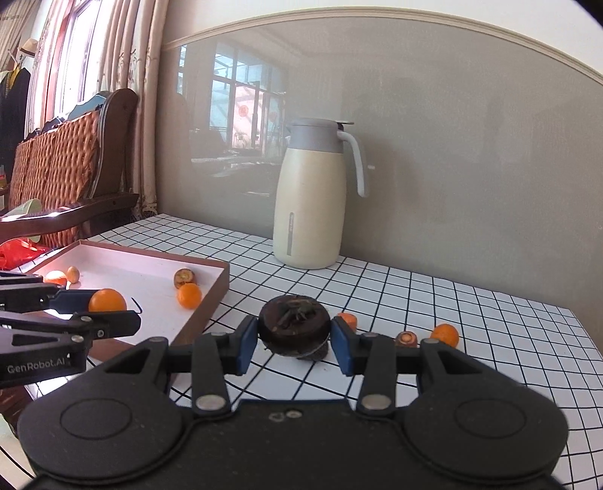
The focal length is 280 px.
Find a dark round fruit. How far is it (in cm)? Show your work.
Location: (294, 327)
Opposite edges: (290, 357), (298, 294)
Size in pixels = sqrt((298 - 290)^2 + (357 - 294)^2) = 64 px
True size ≈ 3.4 cm
Distance from the camera = focal length * true size / size in pixels = 280 * 3.4 / 64 = 14.9 cm
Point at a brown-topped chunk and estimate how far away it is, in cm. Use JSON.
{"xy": [406, 338], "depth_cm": 30.6}
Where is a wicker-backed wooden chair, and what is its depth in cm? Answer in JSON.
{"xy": [72, 166], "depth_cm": 67.5}
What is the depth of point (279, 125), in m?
0.596
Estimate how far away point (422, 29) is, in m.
0.393
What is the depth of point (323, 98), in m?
0.535
